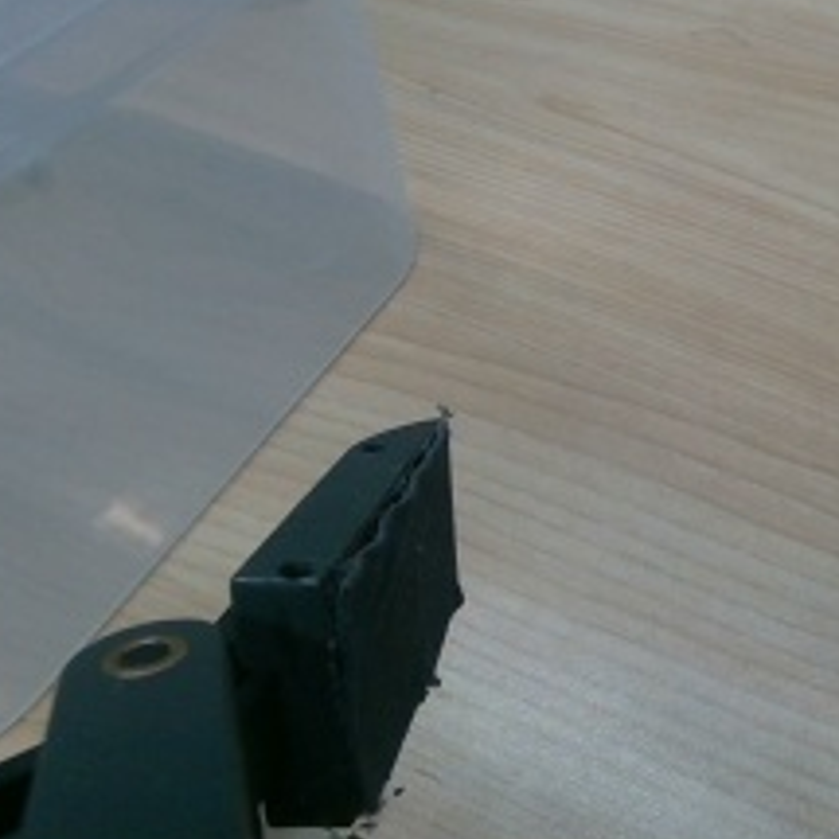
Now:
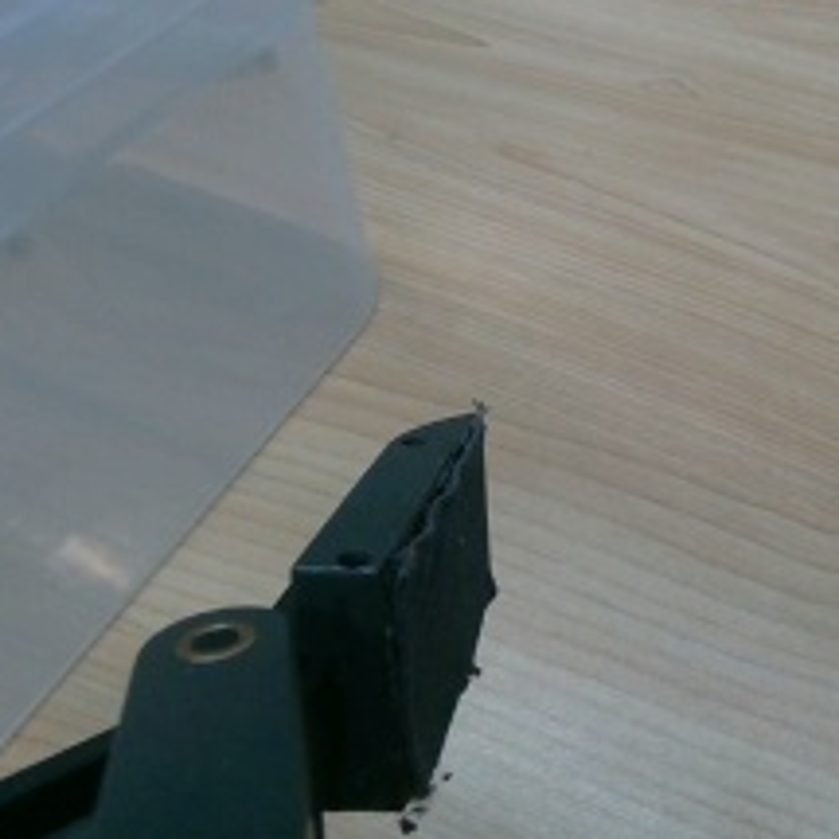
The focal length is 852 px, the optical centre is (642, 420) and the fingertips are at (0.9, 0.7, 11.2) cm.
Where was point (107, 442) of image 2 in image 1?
[136, 393]
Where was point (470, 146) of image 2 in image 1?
[512, 99]
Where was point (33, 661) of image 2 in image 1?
[68, 616]
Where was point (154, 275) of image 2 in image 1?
[179, 220]
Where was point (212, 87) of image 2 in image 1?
[237, 19]
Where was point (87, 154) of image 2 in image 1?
[102, 88]
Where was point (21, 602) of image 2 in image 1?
[53, 555]
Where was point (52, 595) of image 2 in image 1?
[86, 549]
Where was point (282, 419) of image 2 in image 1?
[318, 375]
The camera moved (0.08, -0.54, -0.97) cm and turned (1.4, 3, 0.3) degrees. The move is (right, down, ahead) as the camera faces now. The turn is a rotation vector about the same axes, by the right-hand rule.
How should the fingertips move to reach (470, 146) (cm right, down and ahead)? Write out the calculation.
Same point in image 1: (512, 99)
Lens distortion: small
Corrected for the turn = (512, 99) rotated by (-1.4, -3, -0.3) degrees = (466, 120)
Shift in y = 120 - 146 = -26 px
Pixels from centre = 120 - 420 = -300 px
Depth = (focal length · move down - pixels from centre · move ahead) / shift = (852 · (-0.54) - (-300) · (-0.97)) / (-26) = (-460.08 - 291) / (-26) = -751.08 / (-26) = 28.9 cm
Right of the camera = (x - centre x) · depth / focal length = (470 - 642) · 28.9 / 852 = -5.8 cm
Down from the camera = (y - centre y) · depth / focal length = (146 - 420) · 28.9 / 852 = -9.3 cm
From the fingertips = (right, down, depth) - fingertips = (-5.8, -9.3, 28.9) - (0.9, 0.7, 11.2) = (-6.7, -10.0, 17.7) cm
Between the fingers? no
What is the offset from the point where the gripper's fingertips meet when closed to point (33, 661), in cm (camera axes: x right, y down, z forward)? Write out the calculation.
Same point in image 1: (68, 616)
Lens distortion: small
Corrected for the turn = (68, 616) rotated by (-1.4, -3, -0.3) degrees = (-2, 649)
Shift in x = -2 - 33 = -35 px
Pixels from centre = -2 - 642 = -644 px
Depth = (focal length · move right - pixels from centre · move ahead) / shift = (852 · 0.08 - (-644) · (-0.97)) / (-35) = (68.16 - 624.68) / (-35) = -556.52 / (-35) = 15.9 cm
Right of the camera ≈ -11.5 cm
Down from the camera ≈ 4.6 cm
From the fingertips = (right, down, depth) - fingertips = (-11.5, 4.6, 15.9) - (0.9, 0.7, 11.2) = (-12.4, 3.9, 4.7) cm
Between the fingers? no
